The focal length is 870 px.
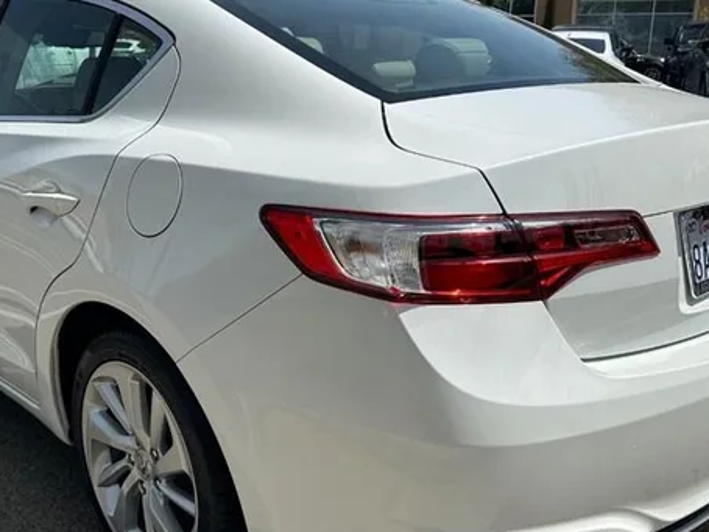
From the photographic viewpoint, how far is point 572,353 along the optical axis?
177cm

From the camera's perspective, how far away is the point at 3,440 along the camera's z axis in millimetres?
3323

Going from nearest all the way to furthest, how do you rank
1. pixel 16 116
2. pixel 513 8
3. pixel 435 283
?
pixel 435 283
pixel 16 116
pixel 513 8

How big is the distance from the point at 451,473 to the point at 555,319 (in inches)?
14.5

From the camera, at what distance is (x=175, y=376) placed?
2.08 m

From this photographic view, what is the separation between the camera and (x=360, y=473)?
176cm

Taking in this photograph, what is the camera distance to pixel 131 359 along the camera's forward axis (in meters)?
2.20

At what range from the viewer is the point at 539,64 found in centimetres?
265

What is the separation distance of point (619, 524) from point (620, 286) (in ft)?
1.64

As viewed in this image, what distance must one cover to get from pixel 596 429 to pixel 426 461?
0.35 metres

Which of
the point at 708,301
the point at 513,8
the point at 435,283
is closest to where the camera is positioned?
the point at 435,283

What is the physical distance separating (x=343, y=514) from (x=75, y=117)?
1451 mm

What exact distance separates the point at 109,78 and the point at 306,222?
1.08m

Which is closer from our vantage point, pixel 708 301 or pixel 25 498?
pixel 708 301

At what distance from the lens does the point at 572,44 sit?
319cm

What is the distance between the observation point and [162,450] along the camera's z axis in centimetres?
225

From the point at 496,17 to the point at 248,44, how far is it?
1.20 m

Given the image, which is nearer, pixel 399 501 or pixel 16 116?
pixel 399 501

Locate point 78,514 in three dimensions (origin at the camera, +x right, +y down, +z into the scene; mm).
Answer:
(-923, 829, 2849)

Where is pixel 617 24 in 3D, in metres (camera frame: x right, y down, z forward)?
(10.57, -9.71, 36.34)

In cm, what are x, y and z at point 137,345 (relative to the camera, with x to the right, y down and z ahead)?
(-55, 20, 217)

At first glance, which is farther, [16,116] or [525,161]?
[16,116]

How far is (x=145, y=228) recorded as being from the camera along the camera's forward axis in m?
2.09
